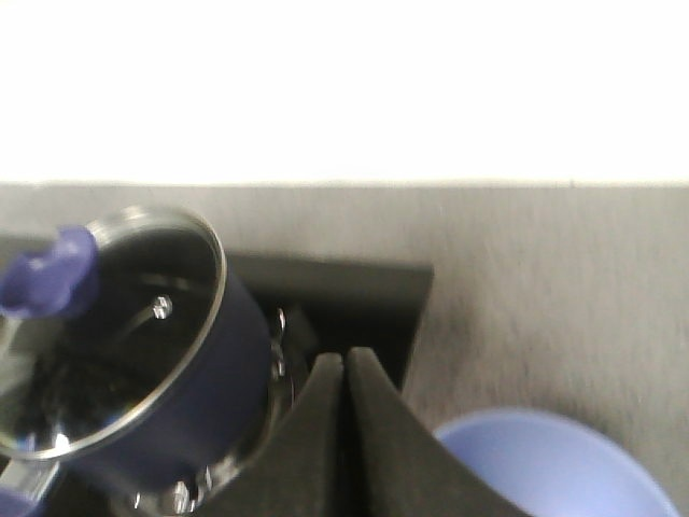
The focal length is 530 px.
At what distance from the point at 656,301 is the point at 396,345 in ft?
0.632

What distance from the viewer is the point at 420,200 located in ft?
1.741

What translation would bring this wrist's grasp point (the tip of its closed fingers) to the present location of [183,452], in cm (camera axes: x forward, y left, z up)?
(19.1, 9.6, -8.7)

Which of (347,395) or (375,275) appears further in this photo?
(375,275)

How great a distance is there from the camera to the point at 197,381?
0.292 m

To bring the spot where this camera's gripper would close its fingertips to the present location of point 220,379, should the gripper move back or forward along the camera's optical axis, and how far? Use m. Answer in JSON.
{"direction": "forward", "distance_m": 0.192}

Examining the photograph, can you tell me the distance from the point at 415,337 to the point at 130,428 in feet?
0.739

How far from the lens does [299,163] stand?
0.568 meters

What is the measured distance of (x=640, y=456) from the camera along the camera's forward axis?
323 millimetres

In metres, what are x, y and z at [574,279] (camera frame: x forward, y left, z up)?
(0.420, -0.179, -0.026)

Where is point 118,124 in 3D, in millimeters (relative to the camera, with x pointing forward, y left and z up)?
(590, 255, 137)

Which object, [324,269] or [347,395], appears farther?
[324,269]

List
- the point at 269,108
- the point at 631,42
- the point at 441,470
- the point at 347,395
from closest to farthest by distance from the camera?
the point at 441,470 → the point at 347,395 → the point at 631,42 → the point at 269,108

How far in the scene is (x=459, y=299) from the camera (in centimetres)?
44.0

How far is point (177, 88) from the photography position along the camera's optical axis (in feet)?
1.740

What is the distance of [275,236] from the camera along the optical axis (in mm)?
563

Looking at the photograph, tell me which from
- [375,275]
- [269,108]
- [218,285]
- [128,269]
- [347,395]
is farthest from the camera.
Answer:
[269,108]

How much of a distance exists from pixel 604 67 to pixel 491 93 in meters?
0.085

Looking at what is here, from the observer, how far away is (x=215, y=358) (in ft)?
0.992

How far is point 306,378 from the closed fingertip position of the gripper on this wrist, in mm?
310

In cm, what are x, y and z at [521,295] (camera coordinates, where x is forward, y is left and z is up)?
(42.4, -13.9, -3.9)

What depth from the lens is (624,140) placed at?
44.8 centimetres

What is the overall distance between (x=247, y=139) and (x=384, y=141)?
5.91 inches

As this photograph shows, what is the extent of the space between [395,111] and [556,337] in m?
0.240

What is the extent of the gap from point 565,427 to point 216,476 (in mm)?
213

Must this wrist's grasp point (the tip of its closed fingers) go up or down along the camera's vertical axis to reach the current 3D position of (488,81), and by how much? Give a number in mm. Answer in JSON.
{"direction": "up", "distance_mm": 169}

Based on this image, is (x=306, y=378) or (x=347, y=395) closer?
(x=347, y=395)
